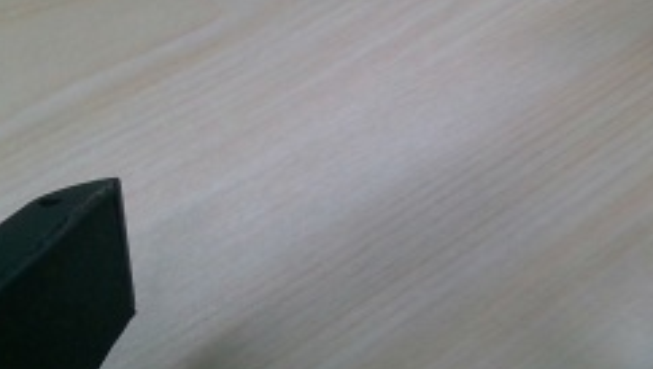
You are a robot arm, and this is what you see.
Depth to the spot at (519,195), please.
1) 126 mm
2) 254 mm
1
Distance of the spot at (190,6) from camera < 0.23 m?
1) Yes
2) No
1
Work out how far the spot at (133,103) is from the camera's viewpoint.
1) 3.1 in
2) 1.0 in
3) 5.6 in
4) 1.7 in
3
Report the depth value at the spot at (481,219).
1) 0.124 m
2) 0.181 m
1
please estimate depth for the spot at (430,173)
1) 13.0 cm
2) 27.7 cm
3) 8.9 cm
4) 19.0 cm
1
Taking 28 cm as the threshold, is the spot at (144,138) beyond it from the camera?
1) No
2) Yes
1
